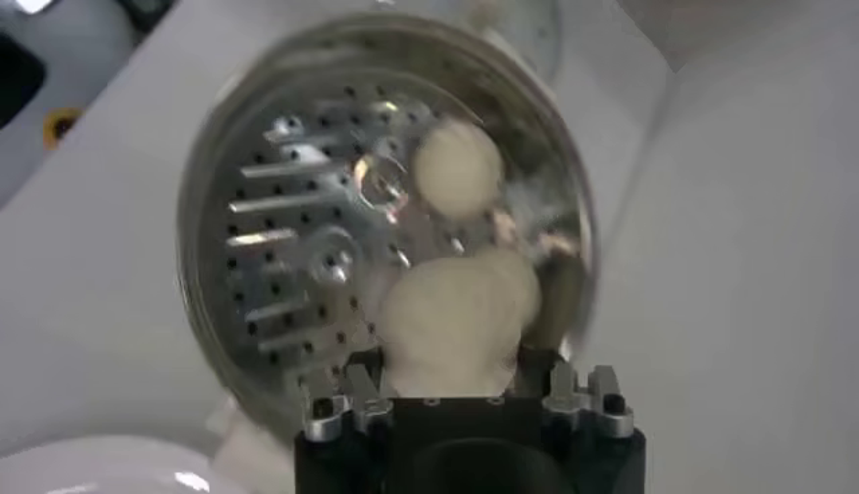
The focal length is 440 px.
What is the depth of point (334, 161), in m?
0.335
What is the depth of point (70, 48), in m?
0.779
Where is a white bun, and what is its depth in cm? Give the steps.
Location: (457, 164)
Opposite edges: (422, 139), (495, 201)
Size in the image = √((495 - 422)² + (201 - 139)²) = 96 px
Real size ≈ 7.7 cm
Depth = focal length · real size / size in the image = 440 · 7.7 / 96 = 35.3 cm
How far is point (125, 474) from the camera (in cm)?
37.6
